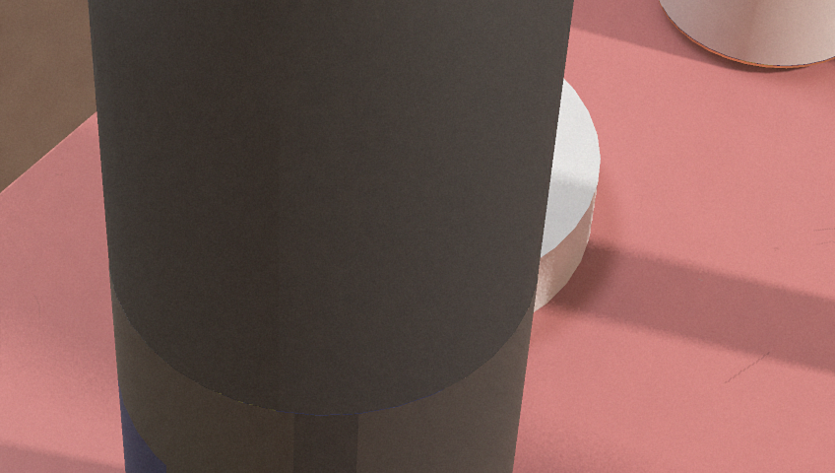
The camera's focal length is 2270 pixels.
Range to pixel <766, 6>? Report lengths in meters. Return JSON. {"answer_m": 0.709}
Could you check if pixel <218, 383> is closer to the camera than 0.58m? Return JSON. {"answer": true}
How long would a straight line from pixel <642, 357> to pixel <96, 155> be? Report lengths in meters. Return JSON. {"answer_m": 0.179}
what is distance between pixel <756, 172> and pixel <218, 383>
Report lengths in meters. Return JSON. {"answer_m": 0.306}
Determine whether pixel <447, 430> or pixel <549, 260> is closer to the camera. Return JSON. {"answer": "pixel <447, 430>"}
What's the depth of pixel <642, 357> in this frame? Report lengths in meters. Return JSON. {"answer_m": 0.649}
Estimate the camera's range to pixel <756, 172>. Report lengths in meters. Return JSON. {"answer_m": 0.701}
